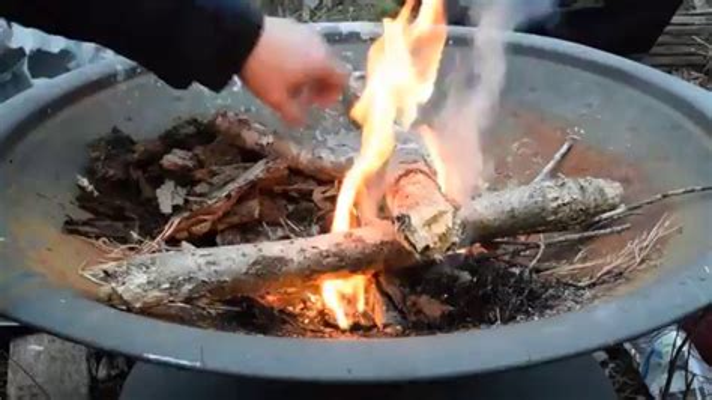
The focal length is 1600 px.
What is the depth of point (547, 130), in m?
1.872
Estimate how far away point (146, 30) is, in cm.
147.0
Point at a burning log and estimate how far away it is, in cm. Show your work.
Position in the image: (344, 245)
Endpoints: (110, 290), (619, 196)
Span in pixels = √((619 − 110)² + (290 − 196)²) = 518 px
Actual span ≈ 50.0 cm
Distance from the camera = focal length × actual span ÷ span in pixels = 1600 × 50.0 ÷ 518 = 154.4 cm
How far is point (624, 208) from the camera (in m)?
1.694
